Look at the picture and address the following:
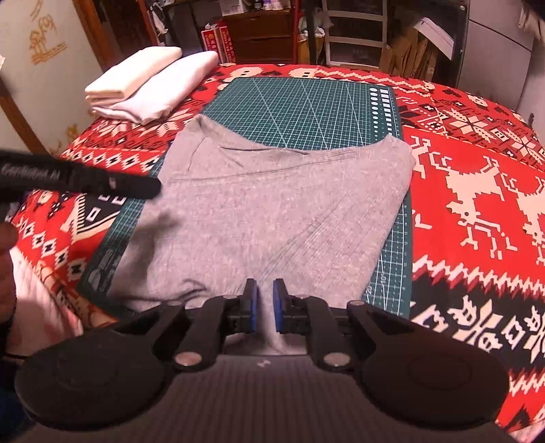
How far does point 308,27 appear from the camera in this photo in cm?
117.4

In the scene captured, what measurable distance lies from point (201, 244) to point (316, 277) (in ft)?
0.30

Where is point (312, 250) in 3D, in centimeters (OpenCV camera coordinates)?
(3.5, 1.8, 17.5)

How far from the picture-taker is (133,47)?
1.85 m

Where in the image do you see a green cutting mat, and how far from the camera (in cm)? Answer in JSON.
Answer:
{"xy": [306, 105], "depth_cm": 33.5}

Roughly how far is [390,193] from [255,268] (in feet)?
0.42

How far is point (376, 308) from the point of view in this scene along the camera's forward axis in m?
0.08

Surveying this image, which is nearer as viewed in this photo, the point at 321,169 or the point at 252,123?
the point at 321,169

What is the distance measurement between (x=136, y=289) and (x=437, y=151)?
35.3 centimetres

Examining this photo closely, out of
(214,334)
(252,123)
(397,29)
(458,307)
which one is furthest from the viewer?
(397,29)

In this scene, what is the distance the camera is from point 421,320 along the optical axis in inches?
5.81

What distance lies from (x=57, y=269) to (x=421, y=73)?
1.85 meters

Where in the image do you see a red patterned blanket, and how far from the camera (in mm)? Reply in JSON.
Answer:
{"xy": [477, 190], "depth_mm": 204}

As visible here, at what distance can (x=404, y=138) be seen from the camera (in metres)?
0.27

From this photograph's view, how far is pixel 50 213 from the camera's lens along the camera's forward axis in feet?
0.96

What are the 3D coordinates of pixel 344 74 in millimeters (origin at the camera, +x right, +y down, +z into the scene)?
(157, -287, 405)

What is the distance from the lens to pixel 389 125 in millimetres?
284

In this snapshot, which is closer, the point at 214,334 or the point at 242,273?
the point at 214,334

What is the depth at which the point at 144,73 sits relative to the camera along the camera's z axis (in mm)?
418
